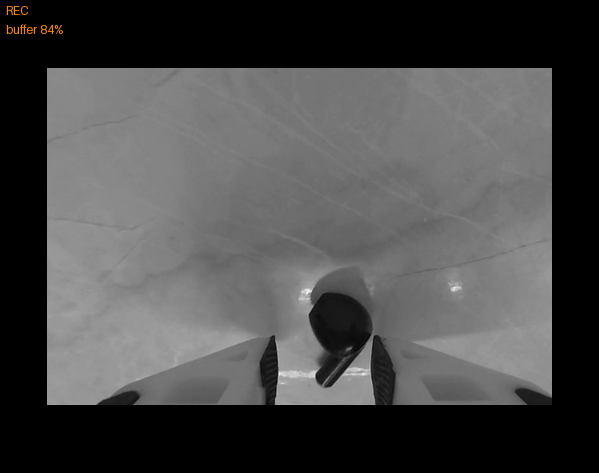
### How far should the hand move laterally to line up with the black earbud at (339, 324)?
right by 4 mm

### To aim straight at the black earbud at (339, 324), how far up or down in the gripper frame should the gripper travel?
up by 11 mm

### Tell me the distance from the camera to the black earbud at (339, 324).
88 mm

